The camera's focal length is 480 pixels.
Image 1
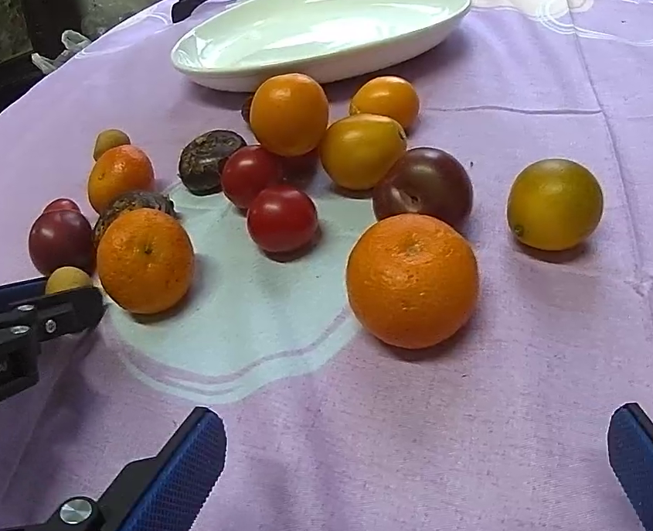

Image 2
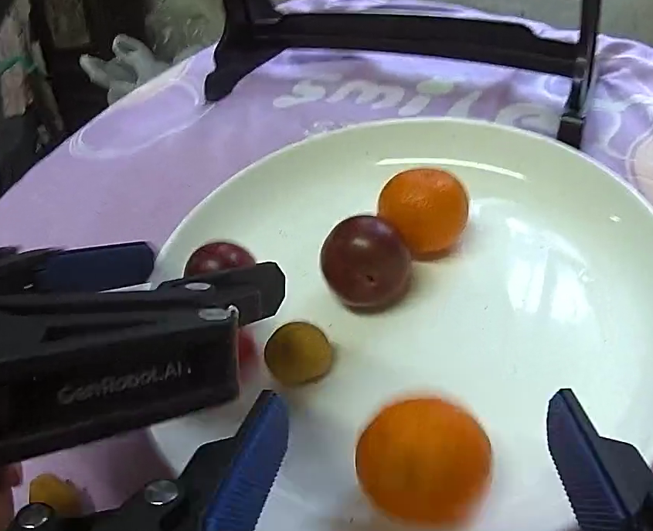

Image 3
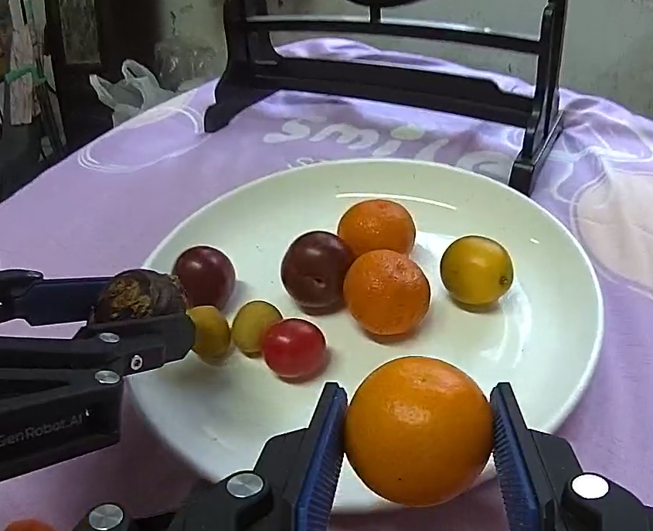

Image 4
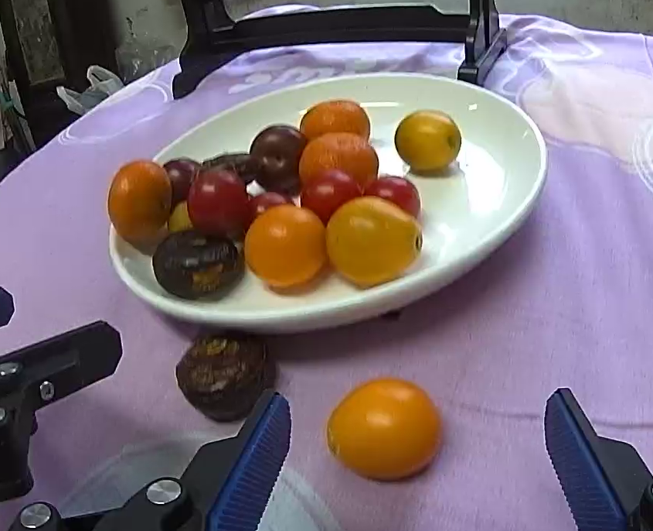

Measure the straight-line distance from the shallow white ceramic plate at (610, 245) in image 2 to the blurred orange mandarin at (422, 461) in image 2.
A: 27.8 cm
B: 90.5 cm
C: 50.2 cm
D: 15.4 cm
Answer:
D
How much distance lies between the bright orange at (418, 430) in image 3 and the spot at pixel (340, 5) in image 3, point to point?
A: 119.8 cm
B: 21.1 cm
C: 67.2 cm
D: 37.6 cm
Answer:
A
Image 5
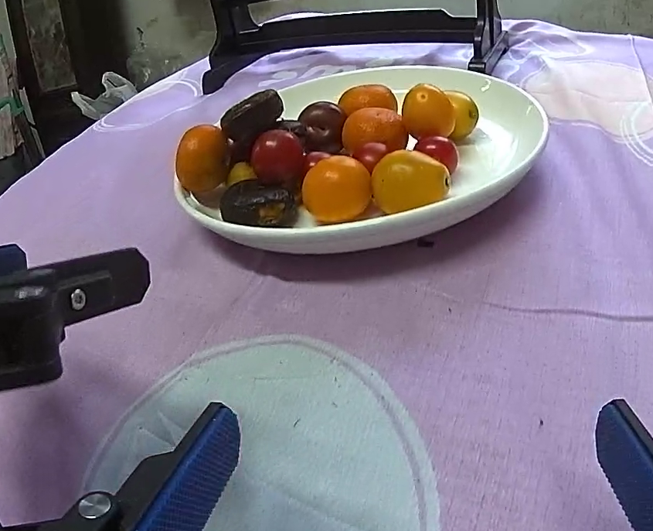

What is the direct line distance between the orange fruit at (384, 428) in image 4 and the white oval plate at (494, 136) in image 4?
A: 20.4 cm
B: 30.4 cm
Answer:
A
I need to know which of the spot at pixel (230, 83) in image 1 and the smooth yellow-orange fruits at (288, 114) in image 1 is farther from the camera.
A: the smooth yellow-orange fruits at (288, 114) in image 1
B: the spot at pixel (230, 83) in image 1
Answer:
B
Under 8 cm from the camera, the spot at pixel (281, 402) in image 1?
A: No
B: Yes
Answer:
A
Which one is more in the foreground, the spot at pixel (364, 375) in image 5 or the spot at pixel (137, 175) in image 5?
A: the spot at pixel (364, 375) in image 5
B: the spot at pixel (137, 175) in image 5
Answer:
A
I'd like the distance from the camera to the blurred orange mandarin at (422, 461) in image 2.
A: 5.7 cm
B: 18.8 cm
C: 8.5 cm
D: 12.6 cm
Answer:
D
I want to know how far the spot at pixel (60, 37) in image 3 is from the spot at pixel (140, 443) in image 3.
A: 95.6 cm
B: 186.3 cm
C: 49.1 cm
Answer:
B
